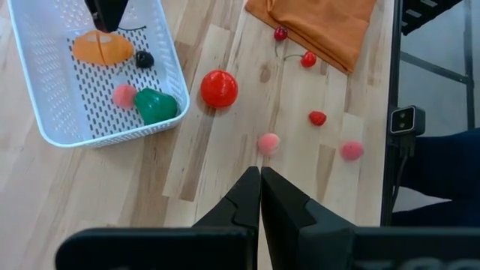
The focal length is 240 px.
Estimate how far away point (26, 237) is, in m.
0.28
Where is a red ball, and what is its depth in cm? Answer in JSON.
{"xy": [219, 87], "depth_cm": 34.0}
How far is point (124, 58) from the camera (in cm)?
34.1
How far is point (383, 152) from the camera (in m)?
0.44
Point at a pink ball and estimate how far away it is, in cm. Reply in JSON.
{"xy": [352, 148], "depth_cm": 40.3}
